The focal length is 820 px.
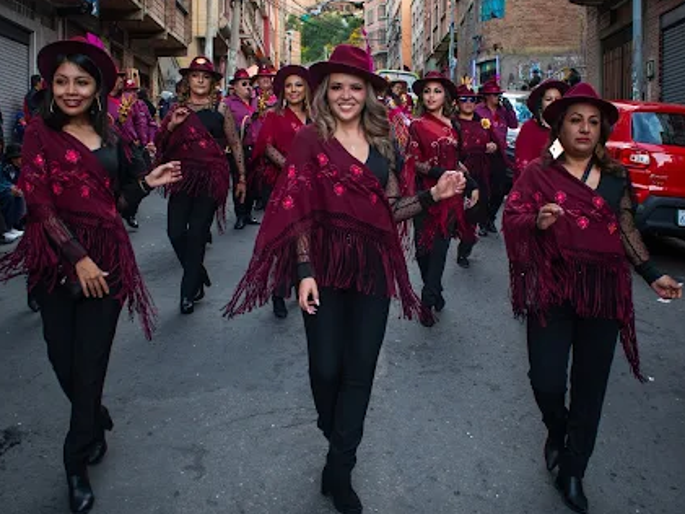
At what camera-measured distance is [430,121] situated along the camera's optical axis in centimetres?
702

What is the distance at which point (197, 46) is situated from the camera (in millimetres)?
33262

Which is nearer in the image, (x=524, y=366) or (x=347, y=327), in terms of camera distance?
(x=347, y=327)

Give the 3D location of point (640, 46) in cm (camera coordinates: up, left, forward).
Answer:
(400, -565, 1554)

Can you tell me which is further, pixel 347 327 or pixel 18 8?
pixel 18 8

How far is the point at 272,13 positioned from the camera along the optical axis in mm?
68501

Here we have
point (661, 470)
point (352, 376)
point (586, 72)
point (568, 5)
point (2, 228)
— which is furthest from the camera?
point (568, 5)

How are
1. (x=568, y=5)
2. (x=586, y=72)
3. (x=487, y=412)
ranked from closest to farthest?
(x=487, y=412) < (x=586, y=72) < (x=568, y=5)

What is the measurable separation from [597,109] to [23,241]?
246 centimetres

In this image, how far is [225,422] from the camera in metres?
4.40

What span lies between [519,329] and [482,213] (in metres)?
2.78

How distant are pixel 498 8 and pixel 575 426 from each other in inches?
1313

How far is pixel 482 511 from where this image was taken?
341 centimetres

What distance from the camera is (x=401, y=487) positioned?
143 inches

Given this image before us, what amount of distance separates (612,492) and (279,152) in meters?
4.93

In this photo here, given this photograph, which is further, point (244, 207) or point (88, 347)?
point (244, 207)

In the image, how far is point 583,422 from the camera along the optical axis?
11.1ft

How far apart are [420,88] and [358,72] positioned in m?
3.95

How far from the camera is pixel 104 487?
3.62 metres

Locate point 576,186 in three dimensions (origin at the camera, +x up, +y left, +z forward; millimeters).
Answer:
(292, -966, 3380)

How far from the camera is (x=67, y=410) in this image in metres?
4.62

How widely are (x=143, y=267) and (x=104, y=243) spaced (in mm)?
5399

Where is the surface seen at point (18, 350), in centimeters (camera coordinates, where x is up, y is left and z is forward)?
(-66, 228, 583)
